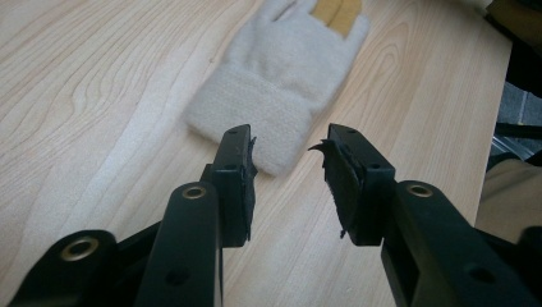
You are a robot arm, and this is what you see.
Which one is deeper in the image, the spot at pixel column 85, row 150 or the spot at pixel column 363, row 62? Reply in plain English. It's the spot at pixel column 363, row 62.
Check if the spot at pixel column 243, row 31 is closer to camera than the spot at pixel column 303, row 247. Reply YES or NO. NO
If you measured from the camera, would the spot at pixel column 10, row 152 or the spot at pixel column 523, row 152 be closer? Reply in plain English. The spot at pixel column 10, row 152 is nearer.
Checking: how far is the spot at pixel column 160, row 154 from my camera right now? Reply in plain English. Estimated at 173 mm.
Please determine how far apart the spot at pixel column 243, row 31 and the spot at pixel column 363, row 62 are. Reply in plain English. About 108 mm, straight-line.
